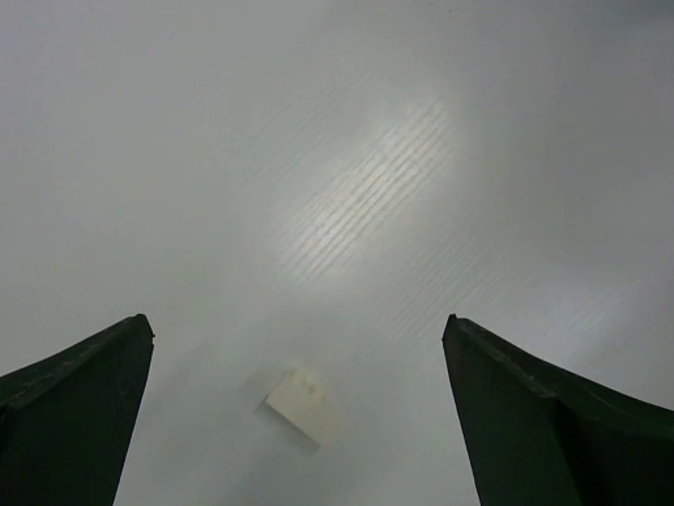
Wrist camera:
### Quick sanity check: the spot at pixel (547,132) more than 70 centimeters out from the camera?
no

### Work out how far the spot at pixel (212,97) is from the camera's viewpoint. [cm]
Approximately 34.1 centimeters.

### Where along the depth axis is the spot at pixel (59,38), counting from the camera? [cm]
It's about 33.6 centimeters away.

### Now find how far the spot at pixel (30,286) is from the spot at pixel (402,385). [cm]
That's roughly 25.0 centimeters.

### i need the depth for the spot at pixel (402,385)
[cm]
Maybe 33.4 centimeters.

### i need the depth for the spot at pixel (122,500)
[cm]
About 31.5 centimeters.

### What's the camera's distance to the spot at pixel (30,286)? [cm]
Approximately 32.2 centimeters.

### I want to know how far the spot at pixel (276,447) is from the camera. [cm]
Its depth is about 32.5 centimeters.

